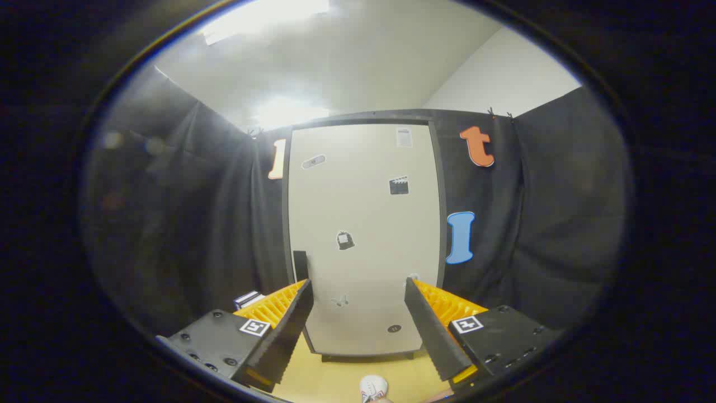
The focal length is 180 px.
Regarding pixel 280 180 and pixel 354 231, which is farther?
pixel 280 180

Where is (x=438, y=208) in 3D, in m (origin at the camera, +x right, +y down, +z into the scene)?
(0.178, -0.001, 0.407)

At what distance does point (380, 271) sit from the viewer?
0.40 metres

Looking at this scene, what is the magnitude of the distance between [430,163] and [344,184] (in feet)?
0.70

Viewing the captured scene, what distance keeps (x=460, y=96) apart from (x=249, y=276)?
7.340 ft

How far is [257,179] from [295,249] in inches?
34.06

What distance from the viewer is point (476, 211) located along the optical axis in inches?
34.38

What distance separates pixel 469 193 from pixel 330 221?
0.82 metres

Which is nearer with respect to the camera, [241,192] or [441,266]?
[441,266]

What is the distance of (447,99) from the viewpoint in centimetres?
132.6

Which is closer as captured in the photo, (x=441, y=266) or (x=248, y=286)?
(x=441, y=266)

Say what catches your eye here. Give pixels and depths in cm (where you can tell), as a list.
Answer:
- white shoe (373, 387)
- dark handle (300, 265): 37.5 cm
- tall shoe cabinet (363, 224): 40.1 cm

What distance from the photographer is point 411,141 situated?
413 millimetres

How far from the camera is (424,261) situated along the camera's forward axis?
15.78 inches

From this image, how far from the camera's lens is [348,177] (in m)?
0.41

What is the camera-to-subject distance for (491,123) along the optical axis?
849 mm

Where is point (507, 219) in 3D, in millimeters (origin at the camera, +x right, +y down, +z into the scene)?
(844, 73, 832)

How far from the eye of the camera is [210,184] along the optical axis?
0.73m
